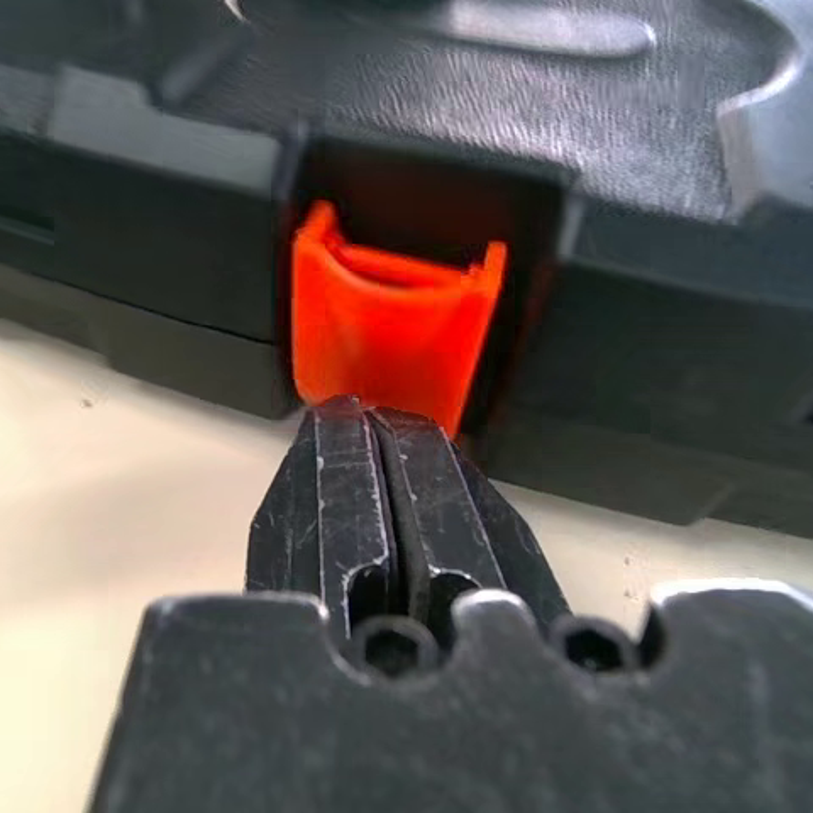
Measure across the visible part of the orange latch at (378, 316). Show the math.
Physical size ≈ 2.7 cm
Edges: (294, 296), (483, 341)
Size in the image = √((483 − 294)² + (341 − 296)²) = 194 px
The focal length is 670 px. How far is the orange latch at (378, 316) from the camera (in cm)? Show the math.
Distance from the camera = focal length × physical size ÷ size in the image = 670 × 2.7 ÷ 194 = 9.3 cm
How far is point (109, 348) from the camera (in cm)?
12.7
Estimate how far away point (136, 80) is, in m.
0.096
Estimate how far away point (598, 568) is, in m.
0.113
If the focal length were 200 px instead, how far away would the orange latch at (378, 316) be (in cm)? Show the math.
Distance from the camera = focal length × physical size ÷ size in the image = 200 × 2.7 ÷ 194 = 2.8 cm
